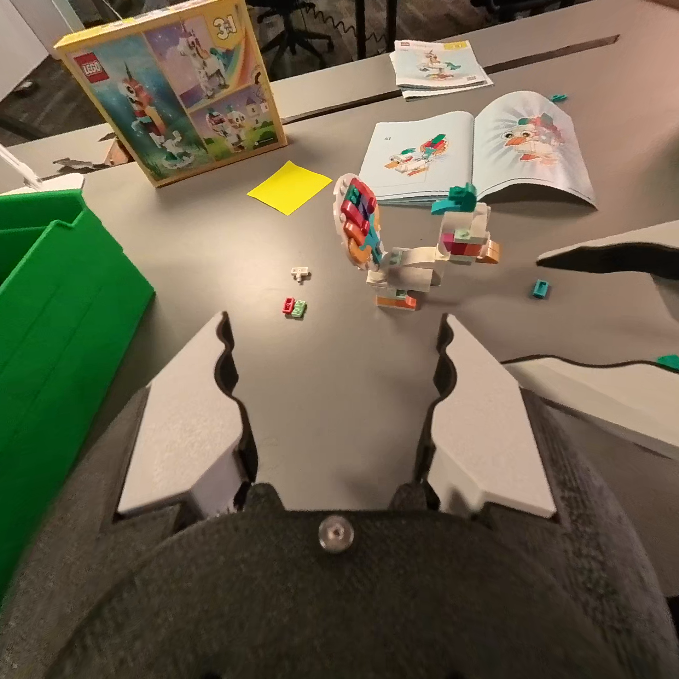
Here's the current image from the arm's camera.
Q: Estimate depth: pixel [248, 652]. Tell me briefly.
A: In this image, the depth of pixel [248, 652] is roughly 1.5in.
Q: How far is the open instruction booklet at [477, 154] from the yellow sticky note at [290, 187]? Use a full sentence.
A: The actual distance between the open instruction booklet at [477, 154] and the yellow sticky note at [290, 187] is close to 8.7in.
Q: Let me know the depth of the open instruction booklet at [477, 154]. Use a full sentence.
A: From where the picture was taken, the open instruction booklet at [477, 154] is about 12.8in away.
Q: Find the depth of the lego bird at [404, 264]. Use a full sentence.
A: The lego bird at [404, 264] appears at a camera distance of 8.3in.
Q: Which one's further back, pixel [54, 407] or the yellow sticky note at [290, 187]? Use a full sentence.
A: Comparing how far pixel [54, 407] and the yellow sticky note at [290, 187] are from the camera, the farther is the yellow sticky note at [290, 187].
